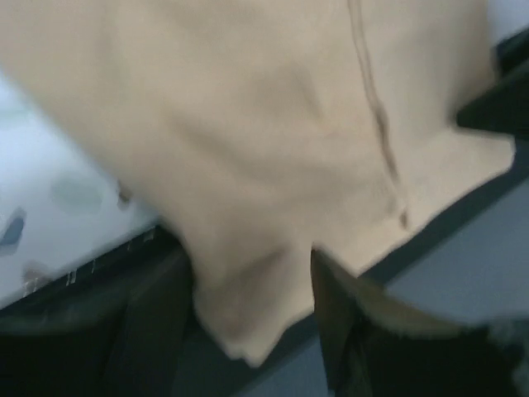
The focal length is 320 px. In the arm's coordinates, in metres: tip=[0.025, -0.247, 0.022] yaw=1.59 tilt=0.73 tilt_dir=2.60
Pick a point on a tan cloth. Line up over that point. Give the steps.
Tan cloth: pixel (249, 165)
Spot straight below the gripper: (243, 246)
Gap right in the image ~ 0.006 m
Gap up in the image ~ 0.038 m
Image right, in the arm's axes = (cos(yaw), sin(yaw)) = (cos(1.59), sin(1.59)) = (-0.019, 1.000)
Image up, in the arm's axes = (-sin(yaw), cos(yaw)) = (-1.000, -0.019)
Move = gap right * image right + gap up * image up = 0.006 * (-0.019, 1.000) + 0.038 * (-1.000, -0.019) = (-0.038, 0.005) m
New position = tip + move = (0.025, -0.247) + (-0.038, 0.005) = (-0.013, -0.242) m
Distance to move = sqrt((-0.038)**2 + 0.005**2) = 0.038 m
Lined up already (within 0.02 m)? 0.038 >= 0.02, so no
